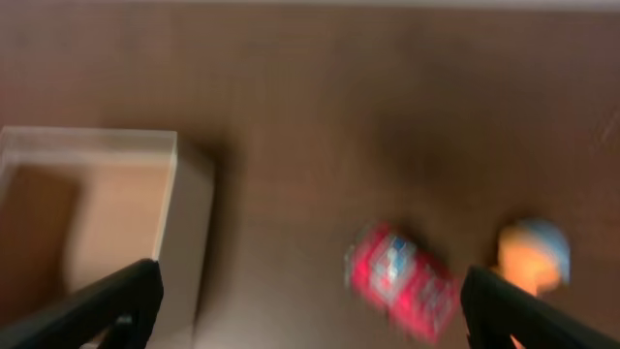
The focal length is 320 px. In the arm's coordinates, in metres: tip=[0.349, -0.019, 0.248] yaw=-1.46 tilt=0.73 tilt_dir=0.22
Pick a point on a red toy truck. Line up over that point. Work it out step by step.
Red toy truck: at (402, 282)
Where the gripper would land: (330, 275)
Offset right in the image ≈ 0.067 m
Offset up in the image ≈ -0.005 m
Image right, in the arm's axes = (cos(yaw), sin(yaw)) = (cos(-1.46), sin(-1.46)) = (0.111, -0.994)
Image up, in the arm's axes = (-sin(yaw), cos(yaw)) = (0.994, 0.111)
Move = offset right * image right + offset up * image up = 0.067 * (0.111, -0.994) + (-0.005) * (0.994, 0.111) = (0.002, -0.067) m
New position = tip + move = (0.349, -0.019) + (0.002, -0.067) = (0.351, -0.086) m
Length of the move = sqrt(0.002^2 + (-0.067)^2) = 0.067 m
Lined up before moving (within 0.02 m)? 0.067 >= 0.02, so no
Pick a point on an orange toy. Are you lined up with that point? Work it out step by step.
Orange toy: at (533, 254)
Where the gripper would land: (330, 275)
Offset right in the image ≈ 0.188 m
Offset up in the image ≈ 0.020 m
Image right, in the arm's axes = (cos(yaw), sin(yaw)) = (cos(-1.46), sin(-1.46)) = (0.111, -0.994)
Image up, in the arm's axes = (-sin(yaw), cos(yaw)) = (0.994, 0.111)
Move = offset right * image right + offset up * image up = 0.188 * (0.111, -0.994) + 0.020 * (0.994, 0.111) = (0.041, -0.185) m
New position = tip + move = (0.349, -0.019) + (0.041, -0.185) = (0.390, -0.204) m
Length of the move = sqrt(0.041^2 + (-0.185)^2) = 0.189 m
Lined up (within 0.02 m)? 0.189 >= 0.02, so no
